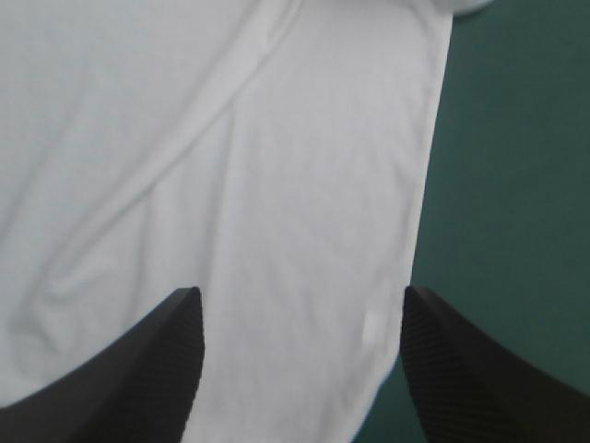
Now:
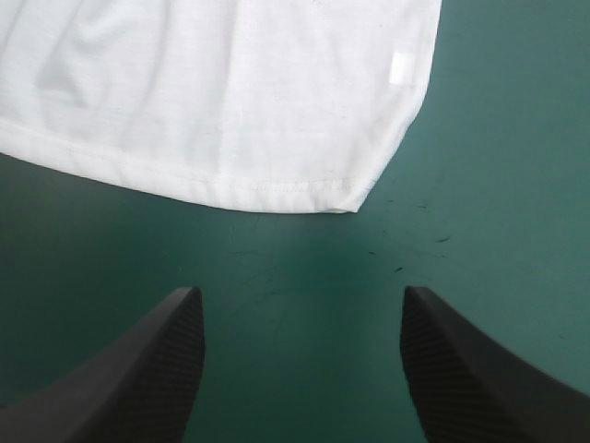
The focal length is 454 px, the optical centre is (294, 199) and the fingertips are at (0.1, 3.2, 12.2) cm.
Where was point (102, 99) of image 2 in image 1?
[74, 344]
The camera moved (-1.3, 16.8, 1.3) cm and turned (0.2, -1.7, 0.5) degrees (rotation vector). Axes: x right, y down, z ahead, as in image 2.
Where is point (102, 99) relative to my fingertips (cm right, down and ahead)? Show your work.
In image 1: (74, 344)
Lens distortion: small
Without the rotation = (74, 344) rotated by (-0.2, 1.7, -0.5) degrees = (91, 346)
Parallax in y = 346 - 99 = 247 px
Pixels from centre = 346 - 199 = 147 px
Depth = (focal length * move down - pixels from centre * move ahead) / parallax = (454 * 16.8 - 147 * 1.3) / 247 = (7627.2 - 191.1) / 247 = 7436.1 / 247 = 30.1 cm
Right of the camera = (x - centre x) * depth / focal length = (102 - 294) * 30.1 / 454 = -12.7 cm
Down from the camera = (y - centre y) * depth / focal length = (99 - 199) * 30.1 / 454 = -6.6 cm
Offset = (right, down, depth) - fingertips = (-12.7, -6.6, 30.1) - (0.1, 3.2, 12.2) = (-12.8, -9.8, 17.9) cm
Is that point where the fingertips would close? no
